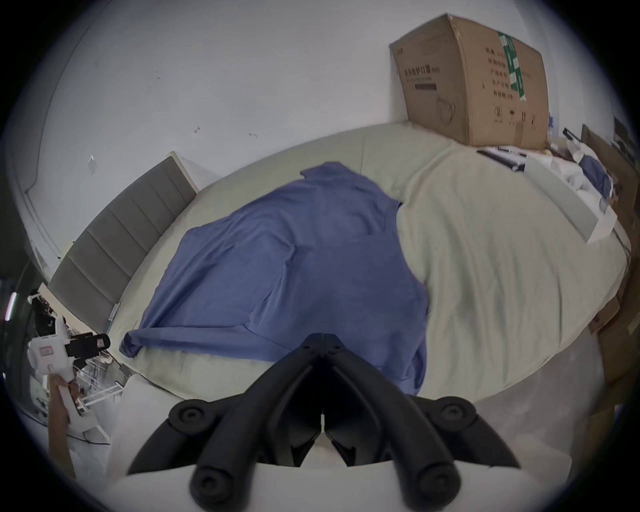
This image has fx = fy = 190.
<question>Looking at this photo, what's the depth of the spot at pixel (410, 172), in cm? Round it. Say it as you would aloud.</question>
<answer>Thirty-nine centimetres.</answer>
<question>Can you tell how far the spot at pixel (267, 151) is from the camera, in cm? Round it. Say it as you would aloud.</question>
<answer>One hundred three centimetres.</answer>
<question>Quick one: depth of the spot at pixel (201, 146), in cm? Round it. Say it as you would aloud.</question>
<answer>Ninety-six centimetres.</answer>
<question>Can you tell how far the spot at pixel (469, 163) is from the camera, in cm? Round it. Say it as you would aloud.</question>
<answer>Thirty-six centimetres.</answer>
<question>Of the spot at pixel (243, 299) and the spot at pixel (269, 145), which lies nearer to the camera?</question>
<answer>The spot at pixel (243, 299).</answer>
<question>Give the depth of the spot at pixel (427, 229) relative to the camera. Give it in cm. Round it. Say it as you would aloud.</question>
<answer>Twenty-six centimetres.</answer>
